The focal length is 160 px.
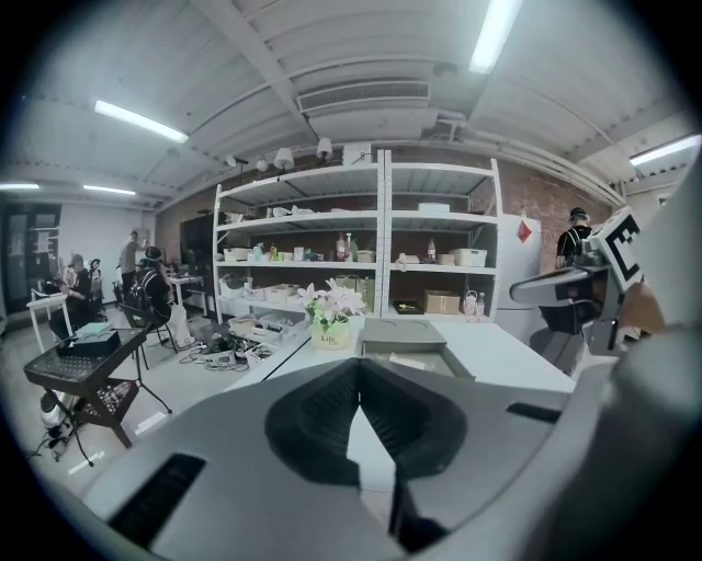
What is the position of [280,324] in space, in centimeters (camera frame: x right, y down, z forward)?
(-71.3, 43.6, 150.7)

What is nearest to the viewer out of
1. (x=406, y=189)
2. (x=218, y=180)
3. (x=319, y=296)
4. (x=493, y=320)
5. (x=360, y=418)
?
(x=360, y=418)

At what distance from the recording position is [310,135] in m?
1.706

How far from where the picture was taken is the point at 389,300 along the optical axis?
5.794ft

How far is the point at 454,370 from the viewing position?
13.08 inches

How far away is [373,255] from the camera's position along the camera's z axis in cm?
137.9

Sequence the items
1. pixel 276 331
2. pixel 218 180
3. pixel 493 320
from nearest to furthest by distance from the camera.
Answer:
pixel 493 320, pixel 276 331, pixel 218 180

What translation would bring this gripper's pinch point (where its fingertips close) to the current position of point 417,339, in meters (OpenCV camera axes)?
(0.171, 0.113, 0.325)

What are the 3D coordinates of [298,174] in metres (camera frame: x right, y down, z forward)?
(-0.512, -0.993, 1.360)

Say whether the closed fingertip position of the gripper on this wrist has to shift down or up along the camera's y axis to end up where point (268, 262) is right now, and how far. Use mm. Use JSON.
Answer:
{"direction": "up", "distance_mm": 231}

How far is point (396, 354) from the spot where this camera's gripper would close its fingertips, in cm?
37.2

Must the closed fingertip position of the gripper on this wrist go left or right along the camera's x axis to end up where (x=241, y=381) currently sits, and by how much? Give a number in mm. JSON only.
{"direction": "left", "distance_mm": 252}

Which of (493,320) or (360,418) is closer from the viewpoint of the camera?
(360,418)

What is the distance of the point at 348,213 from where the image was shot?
4.300 ft

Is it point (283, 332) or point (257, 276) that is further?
point (257, 276)

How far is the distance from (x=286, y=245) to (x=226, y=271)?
0.953 metres

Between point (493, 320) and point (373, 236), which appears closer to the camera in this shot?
point (493, 320)

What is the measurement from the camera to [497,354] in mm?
396

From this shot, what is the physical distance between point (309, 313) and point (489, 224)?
62.13 inches

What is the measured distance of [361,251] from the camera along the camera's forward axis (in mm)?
1353

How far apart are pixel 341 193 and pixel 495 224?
164.5 centimetres

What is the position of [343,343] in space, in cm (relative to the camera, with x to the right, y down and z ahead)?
(-2.8, 18.7, 46.8)

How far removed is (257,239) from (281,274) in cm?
67.1

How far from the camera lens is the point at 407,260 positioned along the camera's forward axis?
1.329 metres

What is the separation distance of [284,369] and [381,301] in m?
1.070

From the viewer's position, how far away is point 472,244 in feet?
5.311

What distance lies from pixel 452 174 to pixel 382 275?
112.2cm
